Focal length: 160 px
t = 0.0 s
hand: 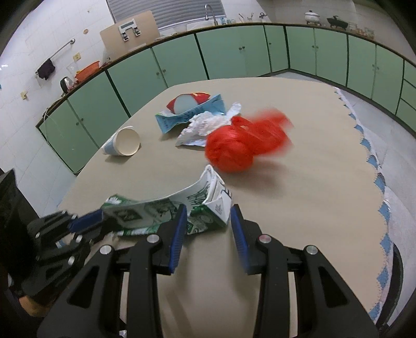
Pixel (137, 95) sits 124 centimetres from the camera.
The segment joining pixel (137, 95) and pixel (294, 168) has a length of 148 centimetres.
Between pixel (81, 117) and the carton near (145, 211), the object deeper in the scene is pixel (81, 117).
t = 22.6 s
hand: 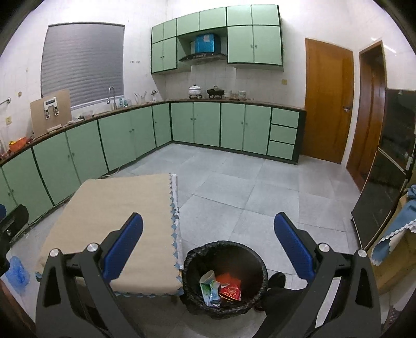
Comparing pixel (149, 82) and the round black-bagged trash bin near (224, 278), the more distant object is pixel (149, 82).
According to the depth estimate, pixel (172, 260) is 37 centimetres from the camera.
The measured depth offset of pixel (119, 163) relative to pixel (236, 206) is 55 centimetres.
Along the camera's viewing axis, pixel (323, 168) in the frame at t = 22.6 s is 192 centimetres out.
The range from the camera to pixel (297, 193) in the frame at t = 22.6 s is 143 centimetres.
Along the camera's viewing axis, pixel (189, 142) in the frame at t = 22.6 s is 264 centimetres out.
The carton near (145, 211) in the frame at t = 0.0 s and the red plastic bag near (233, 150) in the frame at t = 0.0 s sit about 10 centimetres from each other.
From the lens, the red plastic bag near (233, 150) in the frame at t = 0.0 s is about 15 centimetres away.
